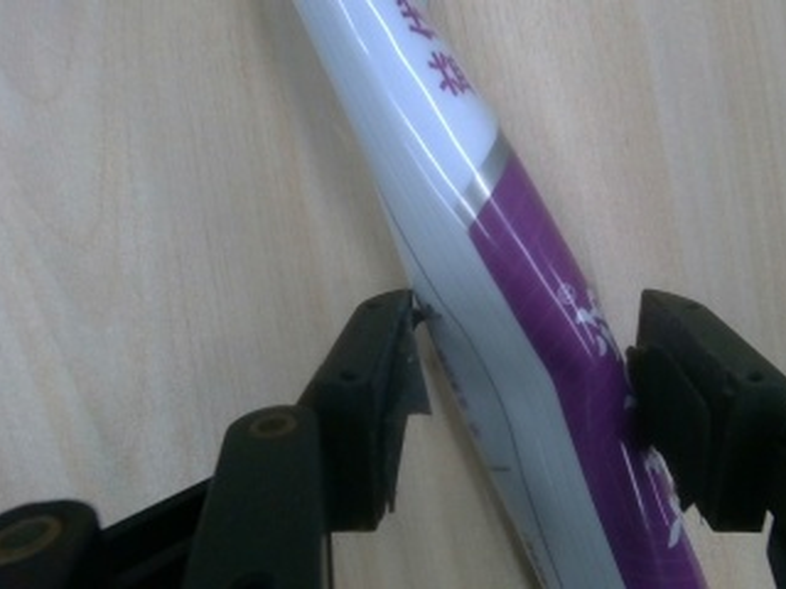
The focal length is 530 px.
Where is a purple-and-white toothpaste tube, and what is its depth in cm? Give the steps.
Pixel: (529, 352)
Endpoints: (428, 321), (574, 262)
Size in the image = √((574 − 428)² + (321 − 262)²) = 157 px
Real size ≈ 2.5 cm
Distance = focal length × real size / size in the image = 530 × 2.5 / 157 = 8.4 cm
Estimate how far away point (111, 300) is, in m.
0.107
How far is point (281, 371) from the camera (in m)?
0.112
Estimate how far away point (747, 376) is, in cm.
6.7
